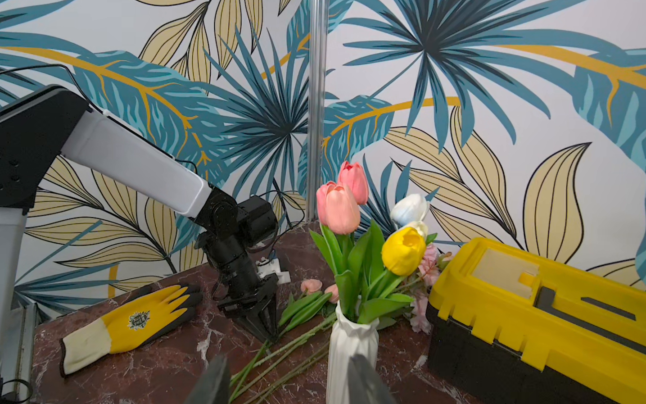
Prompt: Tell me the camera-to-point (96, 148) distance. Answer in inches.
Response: 12.0 inches

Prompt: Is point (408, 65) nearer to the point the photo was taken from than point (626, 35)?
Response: no

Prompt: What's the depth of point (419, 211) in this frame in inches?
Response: 13.6 inches

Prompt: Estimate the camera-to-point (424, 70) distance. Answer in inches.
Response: 25.3 inches

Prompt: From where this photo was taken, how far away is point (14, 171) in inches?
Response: 9.8 inches

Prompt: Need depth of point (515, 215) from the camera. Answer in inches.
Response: 23.2 inches

